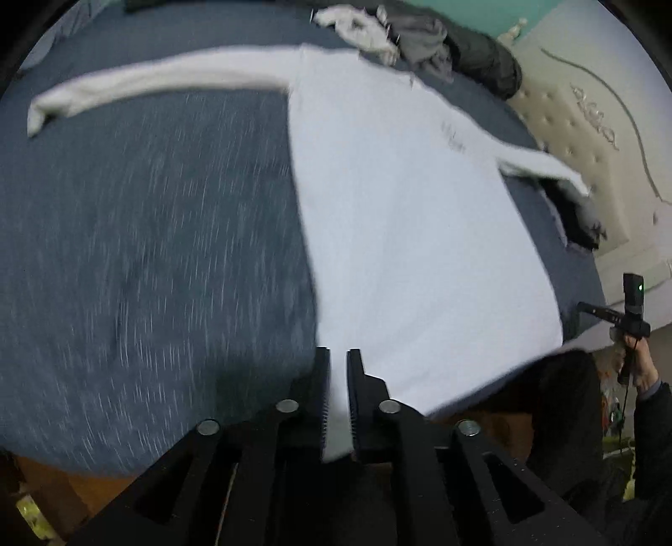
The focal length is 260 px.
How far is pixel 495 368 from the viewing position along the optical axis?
27.2 cm

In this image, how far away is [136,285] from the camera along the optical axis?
158 mm

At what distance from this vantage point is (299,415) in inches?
2.94

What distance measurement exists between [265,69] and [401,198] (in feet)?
0.934

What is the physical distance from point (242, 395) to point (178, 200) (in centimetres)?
17.3

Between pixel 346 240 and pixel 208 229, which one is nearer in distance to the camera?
pixel 208 229

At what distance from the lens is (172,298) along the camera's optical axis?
16.8cm

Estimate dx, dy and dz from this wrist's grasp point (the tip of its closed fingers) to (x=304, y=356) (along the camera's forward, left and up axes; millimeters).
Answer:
(65, 23, -16)

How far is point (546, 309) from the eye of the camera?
1.217ft

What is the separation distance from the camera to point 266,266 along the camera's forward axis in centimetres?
20.8

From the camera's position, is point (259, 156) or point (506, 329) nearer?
point (259, 156)

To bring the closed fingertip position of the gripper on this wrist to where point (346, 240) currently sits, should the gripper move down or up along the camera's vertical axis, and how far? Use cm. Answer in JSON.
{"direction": "up", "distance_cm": 8.2}

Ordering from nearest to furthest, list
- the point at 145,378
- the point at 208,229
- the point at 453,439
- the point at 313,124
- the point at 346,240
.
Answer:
the point at 453,439, the point at 145,378, the point at 208,229, the point at 346,240, the point at 313,124

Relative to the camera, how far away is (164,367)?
0.496ft

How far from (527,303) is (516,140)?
0.722 metres

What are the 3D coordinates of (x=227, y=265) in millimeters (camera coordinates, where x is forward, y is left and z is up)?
(195, 84, 20)

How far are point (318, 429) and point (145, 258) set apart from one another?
186mm

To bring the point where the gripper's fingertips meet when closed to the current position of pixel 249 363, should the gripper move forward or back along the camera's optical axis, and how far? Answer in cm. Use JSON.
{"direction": "forward", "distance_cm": 4.7}

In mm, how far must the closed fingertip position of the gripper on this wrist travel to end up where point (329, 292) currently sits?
96

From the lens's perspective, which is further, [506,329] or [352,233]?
[506,329]

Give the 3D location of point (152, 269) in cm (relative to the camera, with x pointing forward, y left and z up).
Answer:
(16.8, 14.1, 1.6)

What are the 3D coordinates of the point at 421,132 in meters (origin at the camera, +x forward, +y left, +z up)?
(0.384, -0.153, 0.278)

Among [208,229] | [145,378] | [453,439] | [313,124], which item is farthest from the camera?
[313,124]

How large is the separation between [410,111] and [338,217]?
0.347 m

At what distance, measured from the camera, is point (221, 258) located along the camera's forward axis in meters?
0.195

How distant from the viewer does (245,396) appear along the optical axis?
168 millimetres

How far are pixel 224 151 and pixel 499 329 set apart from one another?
393mm
